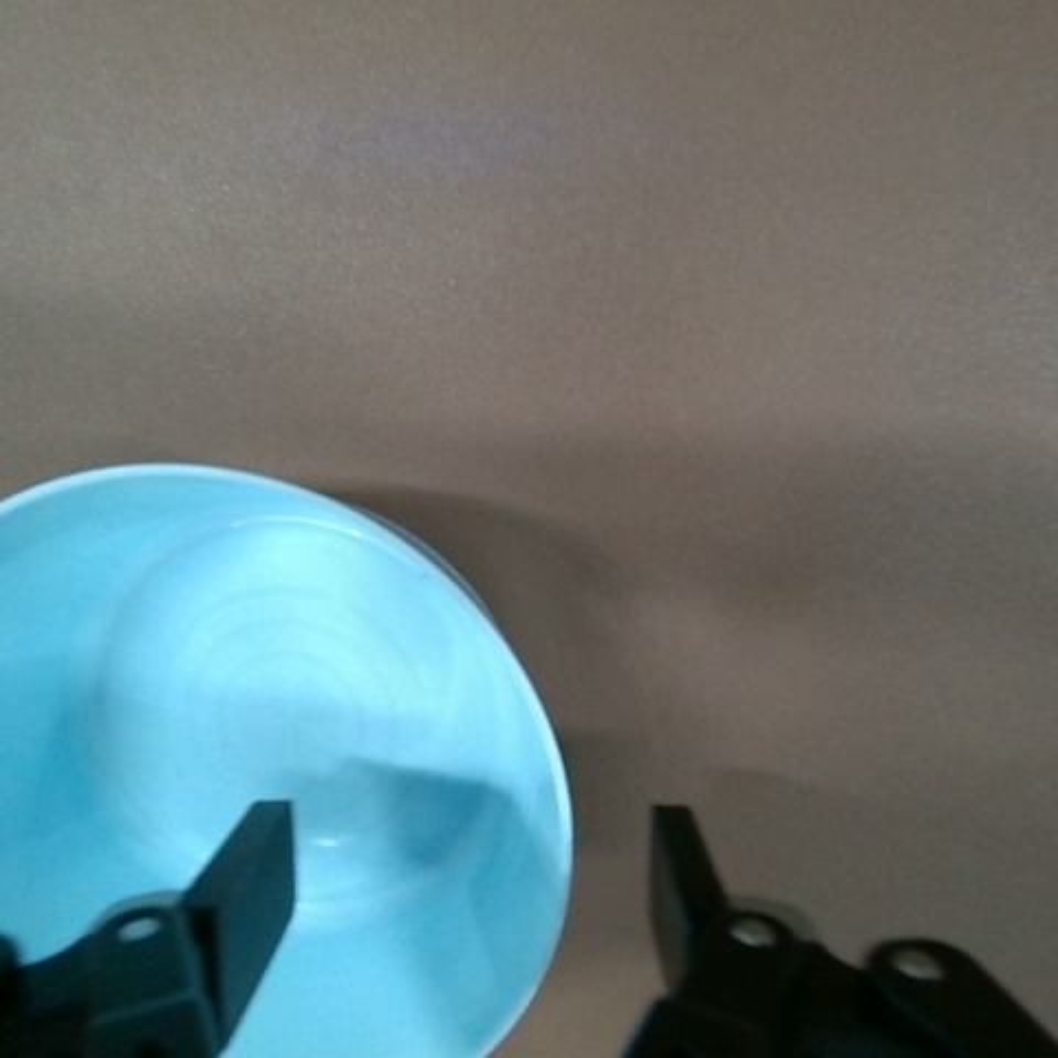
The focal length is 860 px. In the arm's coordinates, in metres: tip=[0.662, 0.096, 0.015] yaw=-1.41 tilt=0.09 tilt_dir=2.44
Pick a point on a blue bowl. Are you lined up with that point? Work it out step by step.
Blue bowl: pixel (139, 651)
Spot straight below the gripper: (481, 828)
Gap right in the picture ≈ -0.069 m
Gap up in the picture ≈ 0.035 m
Picture right, in the arm's axes = (cos(yaw), sin(yaw)) = (cos(-1.41), sin(-1.41)) = (0.160, -0.987)
Picture up, in the arm's axes = (-sin(yaw), cos(yaw)) = (0.987, 0.160)
Move = gap right × picture right + gap up × picture up = -0.069 × (0.160, -0.987) + 0.035 × (0.987, 0.160) = (0.024, 0.074) m
Goal = tip + move = (0.662, 0.096) + (0.024, 0.074) = (0.686, 0.170) m
Distance to move = √(0.024² + 0.074²) = 0.078 m
Lined up (within 0.02 m)? 0.078 ≥ 0.02, so no
